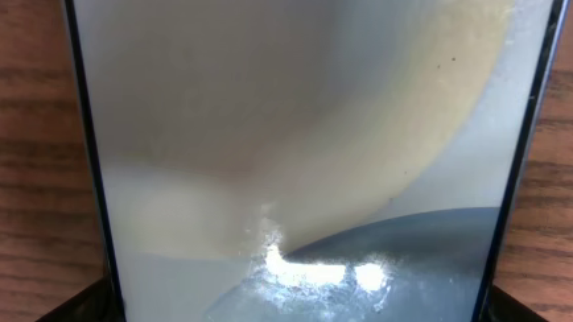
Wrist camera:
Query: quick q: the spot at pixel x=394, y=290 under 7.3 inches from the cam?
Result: yes
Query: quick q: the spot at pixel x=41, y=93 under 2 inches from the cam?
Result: no
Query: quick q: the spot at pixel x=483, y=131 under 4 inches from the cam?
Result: yes
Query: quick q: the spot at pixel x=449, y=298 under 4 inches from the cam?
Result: yes
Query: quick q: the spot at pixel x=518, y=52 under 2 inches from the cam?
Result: no
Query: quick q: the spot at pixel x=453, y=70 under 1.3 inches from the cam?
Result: no
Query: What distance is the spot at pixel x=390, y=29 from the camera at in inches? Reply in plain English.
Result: Roughly 2.4 inches from the viewpoint.
